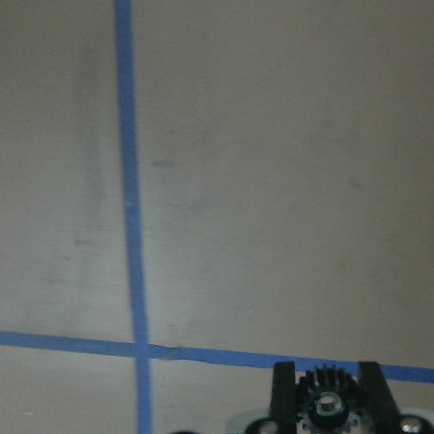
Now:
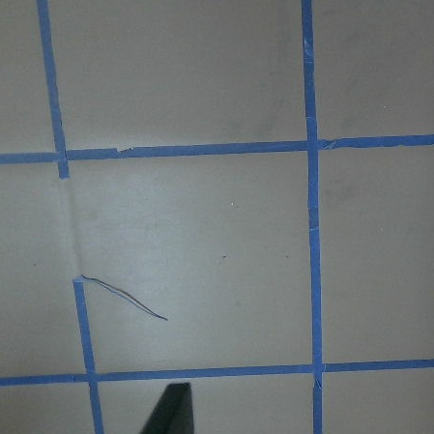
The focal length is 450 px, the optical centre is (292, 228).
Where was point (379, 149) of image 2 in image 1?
[242, 366]
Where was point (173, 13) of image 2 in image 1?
out of view
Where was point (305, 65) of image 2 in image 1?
[131, 235]
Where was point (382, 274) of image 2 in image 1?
out of view
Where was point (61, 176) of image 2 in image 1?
out of view
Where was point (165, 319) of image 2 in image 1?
out of view
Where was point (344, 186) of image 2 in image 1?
[188, 409]
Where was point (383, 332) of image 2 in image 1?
out of view
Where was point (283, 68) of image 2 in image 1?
[98, 235]
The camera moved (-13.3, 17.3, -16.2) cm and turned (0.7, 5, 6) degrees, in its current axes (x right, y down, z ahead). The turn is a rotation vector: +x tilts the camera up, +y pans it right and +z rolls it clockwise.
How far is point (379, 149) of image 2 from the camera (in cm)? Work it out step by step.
Same point in image 1: (242, 366)
Lens distortion: small
Without the rotation = (242, 366) rotated by (-0.7, -5, -6) degrees = (217, 380)
Disparity in y = 380 - 149 = 231 px
Pixels from centre = 380 - 228 = 152 px
Depth = (focal length × move down - pixels from centre × move ahead) / disparity = (450 × 17.3 - 152 × (-16.2)) / 231 = (7785 - (-2462.4)) / 231 = 10247.4 / 231 = 44.4 cm
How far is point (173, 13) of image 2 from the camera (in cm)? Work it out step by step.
Same point in image 1: out of view, so can't triangulate
Depth by eye ≈ 41.4 cm
